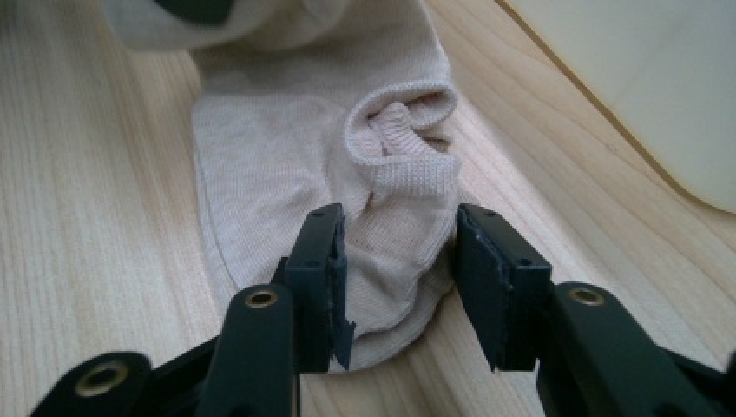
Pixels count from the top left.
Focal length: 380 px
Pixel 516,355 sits 3 inches from the camera.
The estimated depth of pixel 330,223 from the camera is 3 inches.
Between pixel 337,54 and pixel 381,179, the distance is 2 inches.
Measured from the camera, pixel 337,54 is 5 inches away.
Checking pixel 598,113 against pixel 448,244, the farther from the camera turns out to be pixel 598,113.
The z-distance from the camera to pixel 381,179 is 4 inches.
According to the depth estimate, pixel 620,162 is 5 inches from the camera.
